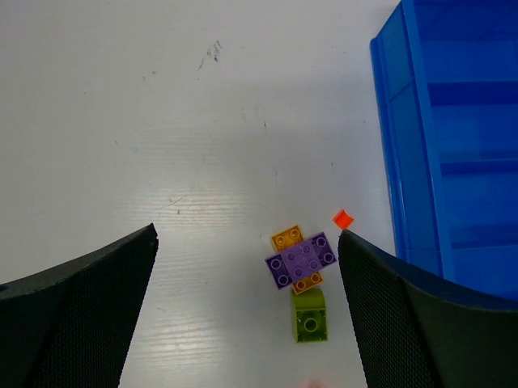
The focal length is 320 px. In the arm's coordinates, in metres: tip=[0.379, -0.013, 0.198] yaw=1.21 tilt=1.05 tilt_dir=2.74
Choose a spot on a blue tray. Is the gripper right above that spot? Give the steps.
Blue tray: at (445, 54)
Spot straight below the gripper: (239, 242)
Offset right in the image ≈ 0.243 m
Offset up in the image ≈ 0.229 m
Image right, in the arm's axes = (cos(yaw), sin(yaw)) = (cos(1.21), sin(1.21)) = (0.353, 0.936)
Image up, in the arm's axes = (-sin(yaw), cos(yaw)) = (-0.936, 0.353)
Move = offset right × image right + offset up × image up = 0.243 × (0.353, 0.936) + 0.229 × (-0.936, 0.353) = (-0.129, 0.308) m
Goal = tip + move = (0.379, -0.013) + (-0.129, 0.308) = (0.250, 0.295) m
Length of the move = √((-0.129)² + 0.308²) = 0.334 m
Lined up (within 0.02 m)? 0.334 ≥ 0.02, so no
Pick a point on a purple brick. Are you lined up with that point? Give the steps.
Purple brick: at (276, 264)
Spot straight below the gripper: (239, 242)
Offset right in the image ≈ 0.035 m
Offset up in the image ≈ -0.021 m
Image right, in the arm's axes = (cos(yaw), sin(yaw)) = (cos(1.21), sin(1.21)) = (0.353, 0.936)
Image up, in the arm's axes = (-sin(yaw), cos(yaw)) = (-0.936, 0.353)
Move = offset right × image right + offset up × image up = 0.035 × (0.353, 0.936) + (-0.021) × (-0.936, 0.353) = (0.032, 0.025) m
Goal = tip + move = (0.379, -0.013) + (0.032, 0.025) = (0.411, 0.012) m
Length of the move = √(0.032² + 0.025²) = 0.041 m
Lined up (within 0.02 m)? 0.041 ≥ 0.02, so no
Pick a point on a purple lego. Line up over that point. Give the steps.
Purple lego: at (301, 260)
Spot straight below the gripper: (239, 242)
Offset right in the image ≈ 0.058 m
Offset up in the image ≈ -0.018 m
Image right, in the arm's axes = (cos(yaw), sin(yaw)) = (cos(1.21), sin(1.21)) = (0.353, 0.936)
Image up, in the arm's axes = (-sin(yaw), cos(yaw)) = (-0.936, 0.353)
Move = offset right × image right + offset up × image up = 0.058 × (0.353, 0.936) + (-0.018) × (-0.936, 0.353) = (0.037, 0.048) m
Goal = tip + move = (0.379, -0.013) + (0.037, 0.048) = (0.416, 0.035) m
Length of the move = √(0.037² + 0.048²) = 0.061 m
Lined up already (within 0.02 m)? 0.061 ≥ 0.02, so no
